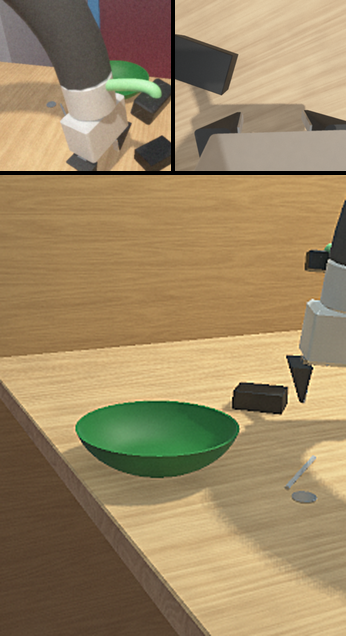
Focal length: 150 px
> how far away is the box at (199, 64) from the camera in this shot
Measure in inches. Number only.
5.7
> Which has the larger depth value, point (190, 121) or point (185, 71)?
point (190, 121)
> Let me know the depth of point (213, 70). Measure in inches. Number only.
5.7
